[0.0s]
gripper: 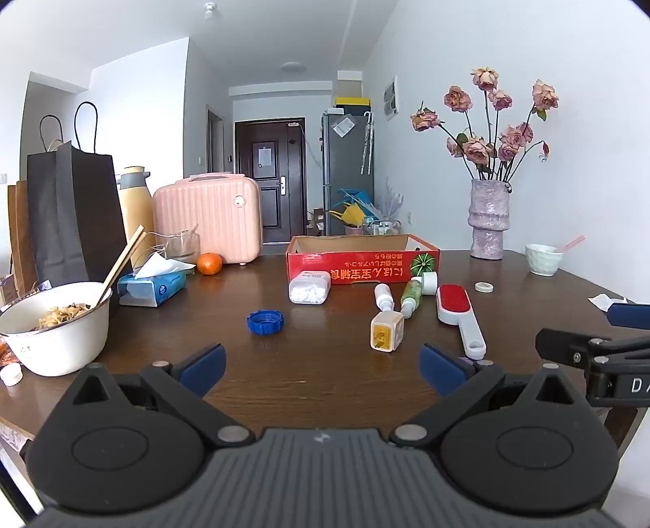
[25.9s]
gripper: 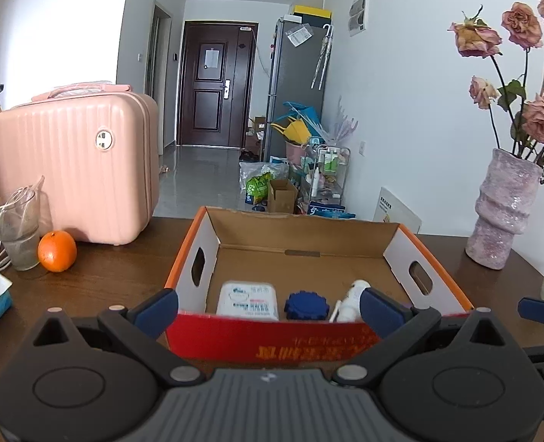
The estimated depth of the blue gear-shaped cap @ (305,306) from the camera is 32.3 cm.
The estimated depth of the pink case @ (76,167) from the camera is 33.2 cm.
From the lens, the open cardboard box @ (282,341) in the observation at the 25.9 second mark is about 24.0 cm away.
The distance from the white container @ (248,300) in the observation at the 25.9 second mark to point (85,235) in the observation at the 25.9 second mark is 29.3 cm.
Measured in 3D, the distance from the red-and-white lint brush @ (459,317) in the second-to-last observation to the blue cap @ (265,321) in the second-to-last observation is 28.4 cm.
